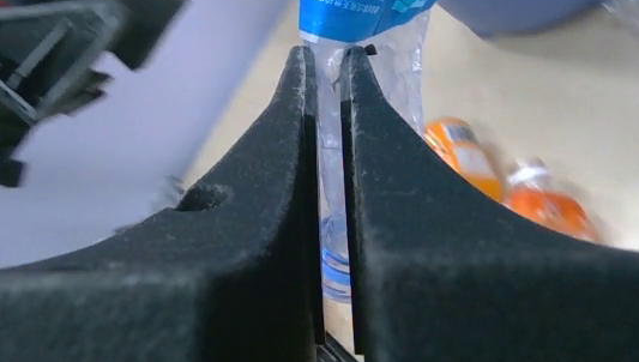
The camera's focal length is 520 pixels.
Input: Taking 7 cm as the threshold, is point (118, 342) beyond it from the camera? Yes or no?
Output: No
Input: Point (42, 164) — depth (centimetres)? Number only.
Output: 71.5
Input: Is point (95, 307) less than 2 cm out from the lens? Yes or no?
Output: No
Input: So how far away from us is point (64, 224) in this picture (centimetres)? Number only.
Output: 73.6
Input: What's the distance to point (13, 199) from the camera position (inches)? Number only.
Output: 27.6
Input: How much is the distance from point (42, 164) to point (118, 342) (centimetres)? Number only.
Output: 77.1
